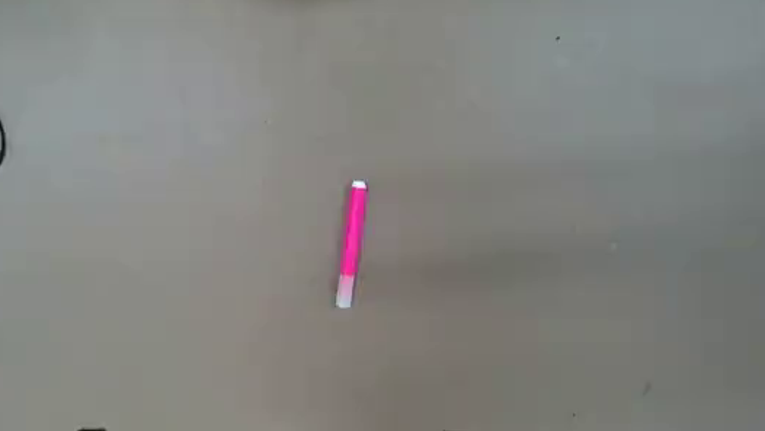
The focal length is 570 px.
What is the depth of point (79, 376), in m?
0.613
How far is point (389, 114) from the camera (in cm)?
56.2
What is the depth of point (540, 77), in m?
0.556
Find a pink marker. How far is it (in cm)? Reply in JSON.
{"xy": [358, 190], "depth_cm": 56.5}
